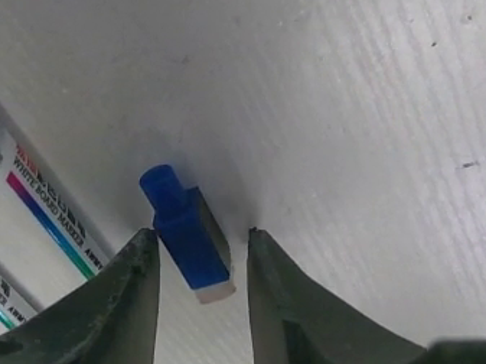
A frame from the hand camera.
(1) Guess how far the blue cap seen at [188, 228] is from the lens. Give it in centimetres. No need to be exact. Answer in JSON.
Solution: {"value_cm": 14}
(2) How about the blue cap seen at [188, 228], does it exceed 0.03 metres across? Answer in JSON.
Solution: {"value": false}
